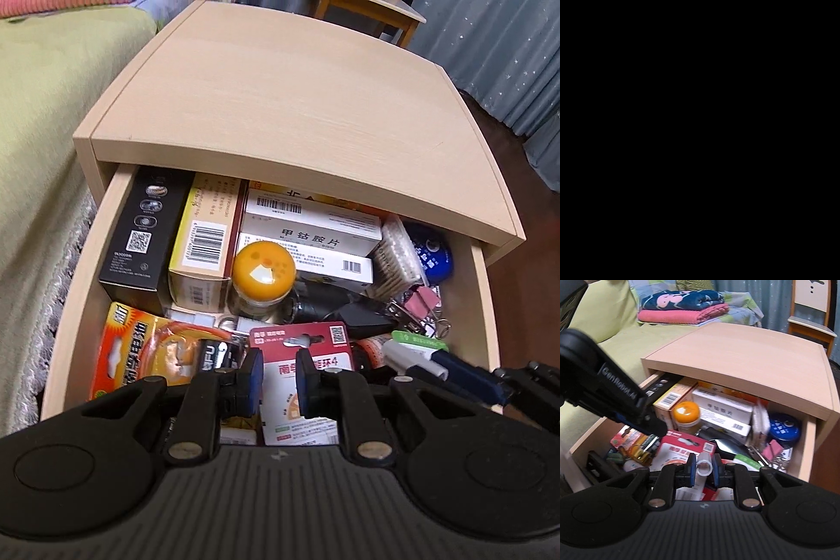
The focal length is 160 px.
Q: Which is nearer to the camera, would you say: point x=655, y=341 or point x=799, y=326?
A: Point x=655, y=341
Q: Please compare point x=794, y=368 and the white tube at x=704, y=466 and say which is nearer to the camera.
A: The white tube at x=704, y=466
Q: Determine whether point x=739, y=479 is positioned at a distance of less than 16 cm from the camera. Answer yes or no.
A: Yes
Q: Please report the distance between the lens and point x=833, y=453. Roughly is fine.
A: 62 cm
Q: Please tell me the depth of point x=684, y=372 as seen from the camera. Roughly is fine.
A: 26 cm
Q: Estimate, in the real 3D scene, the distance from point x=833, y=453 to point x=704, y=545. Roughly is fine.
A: 91 cm
